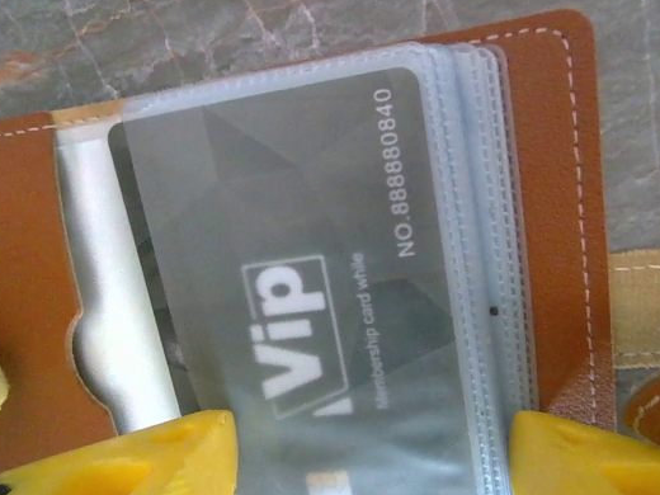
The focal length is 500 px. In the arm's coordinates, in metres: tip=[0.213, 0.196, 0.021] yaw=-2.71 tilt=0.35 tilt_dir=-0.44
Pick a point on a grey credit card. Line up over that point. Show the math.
Grey credit card: pixel (288, 204)
Spot straight below the gripper: (373, 435)
Error right in the image ≈ -0.014 m
Error up in the image ≈ 0.044 m
Image right, in the arm's axes = (cos(yaw), sin(yaw)) = (cos(-2.71), sin(-2.71)) = (-0.908, -0.418)
Image up, in the arm's axes = (-sin(yaw), cos(yaw)) = (0.418, -0.908)
Move = error right · image right + error up · image up = -0.014 · (-0.908, -0.418) + 0.044 · (0.418, -0.908) = (0.031, -0.034) m
Goal = tip + move = (0.213, 0.196) + (0.031, -0.034) = (0.244, 0.162) m
Length of the move = √(0.031² + (-0.034)²) = 0.046 m
Lined up to begin with (within 0.02 m)? 0.046 ≥ 0.02, so no
